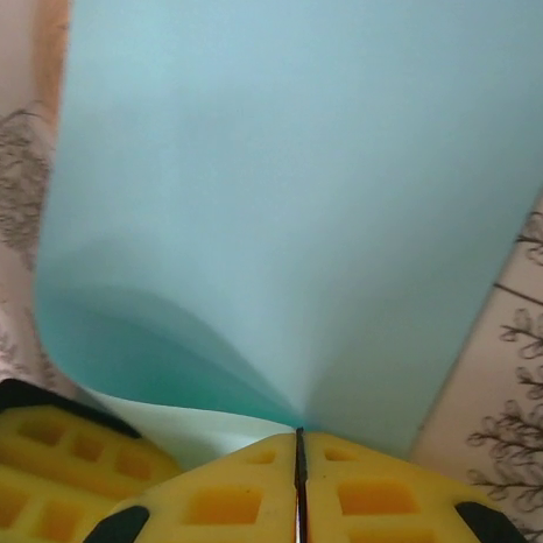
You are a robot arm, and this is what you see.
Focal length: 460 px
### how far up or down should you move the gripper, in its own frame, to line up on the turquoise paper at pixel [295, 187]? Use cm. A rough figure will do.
5 up

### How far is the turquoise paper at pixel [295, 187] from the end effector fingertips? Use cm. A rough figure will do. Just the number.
5

